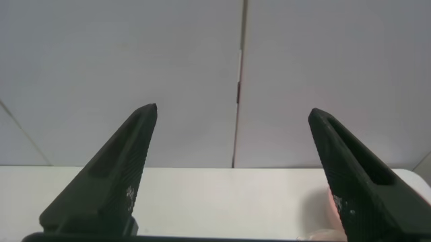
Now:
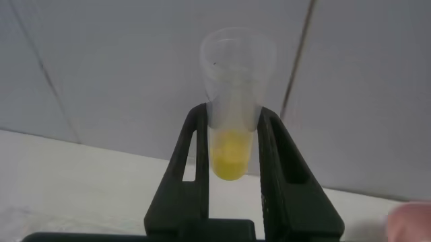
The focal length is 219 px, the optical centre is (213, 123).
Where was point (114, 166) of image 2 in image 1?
hidden
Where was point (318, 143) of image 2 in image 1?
[270, 132]
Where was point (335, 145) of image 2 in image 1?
[284, 132]
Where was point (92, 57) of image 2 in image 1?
[48, 85]
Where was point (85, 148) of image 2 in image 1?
[55, 171]
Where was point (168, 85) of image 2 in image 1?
[129, 101]
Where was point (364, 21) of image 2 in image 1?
[286, 31]
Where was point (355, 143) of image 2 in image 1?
[299, 128]
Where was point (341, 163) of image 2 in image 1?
[292, 145]
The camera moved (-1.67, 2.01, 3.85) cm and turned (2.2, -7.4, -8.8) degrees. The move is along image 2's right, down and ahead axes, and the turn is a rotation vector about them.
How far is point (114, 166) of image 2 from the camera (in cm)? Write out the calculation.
In image 1: hidden, so can't triangulate
Depth ≈ 43.5 cm
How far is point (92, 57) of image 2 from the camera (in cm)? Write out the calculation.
In image 1: (48, 85)
Lens distortion: small
Corrected for the turn = (48, 85) rotated by (-2.2, 7.4, 8.8) degrees = (96, 76)
Parallax in y = 76 - 57 = 19 px
Pixels from centre = 76 - 123 = -47 px
Depth = (focal length · move down - pixels from centre · move ahead) / parallax = (219 · 2.01 - (-47) · 3.85) / 19 = (440.19 - (-180.95)) / 19 = 621.14 / 19 = 32.7 cm
